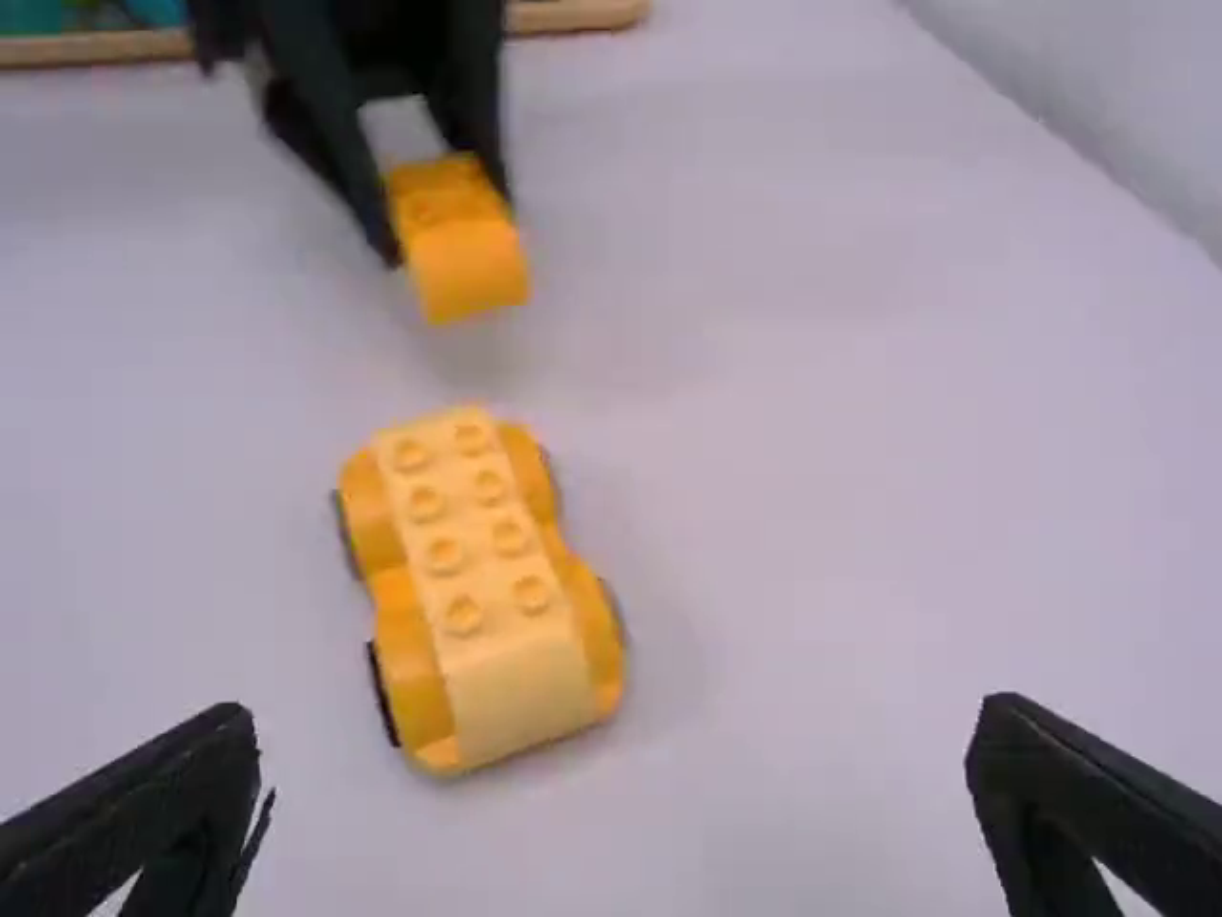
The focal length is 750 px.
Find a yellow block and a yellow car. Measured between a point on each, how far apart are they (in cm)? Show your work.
Yellow block: pixel (455, 228), depth ~ 21.0 cm
Yellow car: pixel (499, 639), depth ~ 16.8 cm
Gap across the image ~ 10.7 cm
Depth gap = 21.0 - 16.8 = 4.2 cm
Straight-line distance = sqrt(gap across the image**2 + depth gap**2) = sqrt(10.7**2 + 4.2**2) = 11.5 cm
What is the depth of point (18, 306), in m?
0.269
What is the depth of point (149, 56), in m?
0.373
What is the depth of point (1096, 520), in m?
0.257
